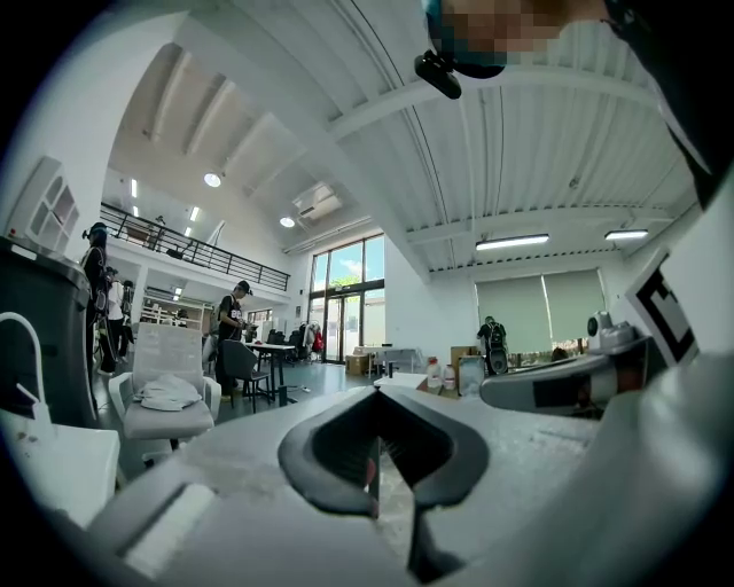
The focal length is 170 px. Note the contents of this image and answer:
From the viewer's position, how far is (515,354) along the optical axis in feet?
9.909

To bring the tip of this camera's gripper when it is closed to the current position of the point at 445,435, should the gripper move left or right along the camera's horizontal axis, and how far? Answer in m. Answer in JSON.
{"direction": "right", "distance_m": 0.023}

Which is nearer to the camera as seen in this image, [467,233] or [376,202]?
[376,202]

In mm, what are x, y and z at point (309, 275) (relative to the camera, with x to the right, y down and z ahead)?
(-2391, -888, 6374)

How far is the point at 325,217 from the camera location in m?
5.975

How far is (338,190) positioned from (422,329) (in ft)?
16.204

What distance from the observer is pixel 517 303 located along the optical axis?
10.826 feet

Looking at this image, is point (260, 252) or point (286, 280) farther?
point (286, 280)

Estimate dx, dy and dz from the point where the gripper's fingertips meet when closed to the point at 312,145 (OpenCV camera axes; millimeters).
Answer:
(-458, -1225, 916)

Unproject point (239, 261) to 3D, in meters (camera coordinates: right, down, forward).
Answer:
(-4.680, -1.310, 5.200)

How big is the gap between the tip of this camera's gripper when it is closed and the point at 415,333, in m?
4.252

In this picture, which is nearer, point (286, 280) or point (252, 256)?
point (252, 256)

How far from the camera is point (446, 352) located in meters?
3.731

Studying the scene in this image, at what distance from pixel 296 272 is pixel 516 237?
694.2 centimetres

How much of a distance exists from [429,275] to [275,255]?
596.6cm

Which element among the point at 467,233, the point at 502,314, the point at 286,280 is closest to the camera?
the point at 467,233

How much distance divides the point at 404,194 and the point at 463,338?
3.266 m

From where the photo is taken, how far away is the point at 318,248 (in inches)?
251.29

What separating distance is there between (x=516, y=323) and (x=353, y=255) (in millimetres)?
5144

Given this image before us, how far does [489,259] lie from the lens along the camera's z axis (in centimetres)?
338.6

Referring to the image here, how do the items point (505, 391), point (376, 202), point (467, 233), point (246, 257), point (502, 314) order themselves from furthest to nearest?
point (246, 257), point (502, 314), point (467, 233), point (376, 202), point (505, 391)

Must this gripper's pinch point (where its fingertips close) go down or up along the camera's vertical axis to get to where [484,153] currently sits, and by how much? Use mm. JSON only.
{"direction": "up", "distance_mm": 1427}

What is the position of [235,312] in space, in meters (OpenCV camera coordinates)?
(-1.839, 0.182, 1.997)

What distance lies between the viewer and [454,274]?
3987 mm

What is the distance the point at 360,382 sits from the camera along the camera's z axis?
3.373 m

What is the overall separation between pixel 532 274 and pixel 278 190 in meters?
7.809

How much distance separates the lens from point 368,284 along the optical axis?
5.326 meters
